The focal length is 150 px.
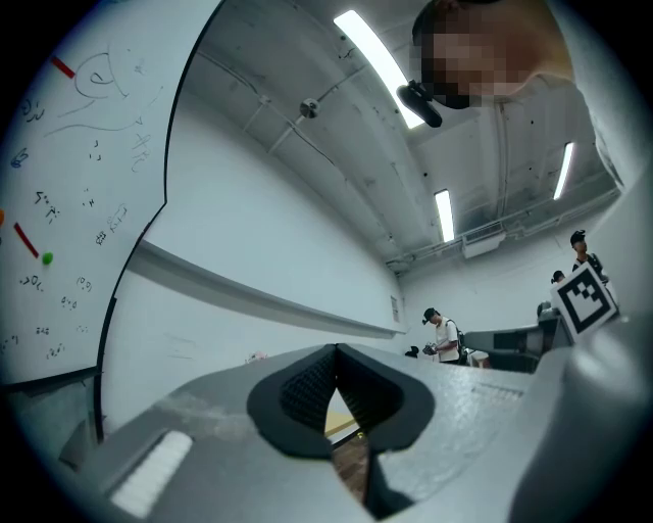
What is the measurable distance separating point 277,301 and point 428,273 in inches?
147.44

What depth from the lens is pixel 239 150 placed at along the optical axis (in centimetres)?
118.7

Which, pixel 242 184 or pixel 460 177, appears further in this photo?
pixel 460 177

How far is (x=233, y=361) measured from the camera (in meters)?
0.805

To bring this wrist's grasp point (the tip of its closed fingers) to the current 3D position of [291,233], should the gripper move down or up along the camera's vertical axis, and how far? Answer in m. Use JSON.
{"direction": "up", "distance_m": 0.338}

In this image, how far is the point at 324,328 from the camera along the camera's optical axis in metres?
1.560

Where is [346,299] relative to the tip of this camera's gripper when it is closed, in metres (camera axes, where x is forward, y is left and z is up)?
(1.655, -0.184, -0.373)

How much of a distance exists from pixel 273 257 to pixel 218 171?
855 millimetres

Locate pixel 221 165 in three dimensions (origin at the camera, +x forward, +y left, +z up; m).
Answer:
(0.999, 0.898, 0.811)

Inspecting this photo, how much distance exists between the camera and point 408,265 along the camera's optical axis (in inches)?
142.18

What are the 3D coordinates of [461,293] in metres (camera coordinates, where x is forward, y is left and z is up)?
(2.840, -2.988, -0.688)

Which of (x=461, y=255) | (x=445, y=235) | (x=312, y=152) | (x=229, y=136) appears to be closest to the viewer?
(x=229, y=136)

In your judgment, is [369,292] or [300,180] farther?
[369,292]

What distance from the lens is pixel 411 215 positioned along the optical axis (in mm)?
2575

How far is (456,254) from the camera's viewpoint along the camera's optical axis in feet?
10.527

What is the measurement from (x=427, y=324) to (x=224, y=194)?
416.5 centimetres

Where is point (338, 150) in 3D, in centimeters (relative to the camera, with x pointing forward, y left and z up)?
(174.5, -10.7, 147.1)

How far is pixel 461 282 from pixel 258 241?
160.46 inches

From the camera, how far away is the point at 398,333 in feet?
10.211

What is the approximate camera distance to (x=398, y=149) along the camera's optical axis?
5.433 ft

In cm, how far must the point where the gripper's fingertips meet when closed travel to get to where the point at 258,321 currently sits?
115.3

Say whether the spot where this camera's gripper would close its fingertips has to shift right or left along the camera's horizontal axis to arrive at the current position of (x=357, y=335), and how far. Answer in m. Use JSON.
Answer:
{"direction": "right", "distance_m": 0.368}

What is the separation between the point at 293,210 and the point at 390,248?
2.322 meters

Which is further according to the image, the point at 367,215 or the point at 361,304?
the point at 367,215

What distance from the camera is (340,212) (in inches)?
94.53

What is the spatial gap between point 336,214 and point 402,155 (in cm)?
126.0

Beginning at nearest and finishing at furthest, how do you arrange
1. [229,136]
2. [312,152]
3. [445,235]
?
[229,136], [312,152], [445,235]
